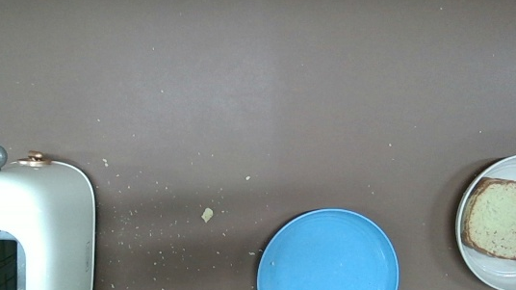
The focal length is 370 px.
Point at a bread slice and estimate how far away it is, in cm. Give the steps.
Location: (489, 223)
Edges: (488, 178), (488, 254)
Size in the image = 254 − 178 = 76 px
Real size ≈ 10.8 cm
Distance from the camera = focal length × real size ÷ size in the image = 370 × 10.8 ÷ 76 = 52.6 cm
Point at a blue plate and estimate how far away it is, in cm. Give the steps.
Location: (330, 258)
Edges: (258, 270), (397, 281)
Size in the image = √((397 − 258)² + (281 − 270)²) = 139 px
Real size ≈ 19.8 cm
Distance from the camera = focal length × real size ÷ size in the image = 370 × 19.8 ÷ 139 = 52.7 cm
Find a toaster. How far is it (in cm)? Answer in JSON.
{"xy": [22, 213], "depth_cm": 34.7}
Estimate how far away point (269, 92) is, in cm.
50.8
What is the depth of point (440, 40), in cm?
51.2
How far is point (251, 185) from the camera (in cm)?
51.8
